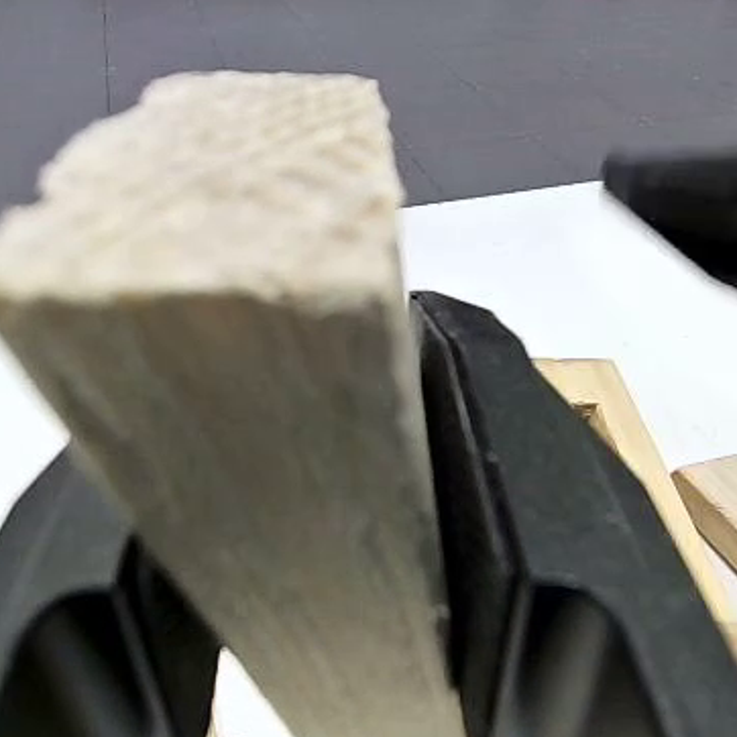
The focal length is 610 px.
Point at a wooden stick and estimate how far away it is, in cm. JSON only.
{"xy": [196, 294], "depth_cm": 4.7}
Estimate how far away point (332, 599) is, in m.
0.063
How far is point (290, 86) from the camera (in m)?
0.072
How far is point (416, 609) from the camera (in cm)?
6.4
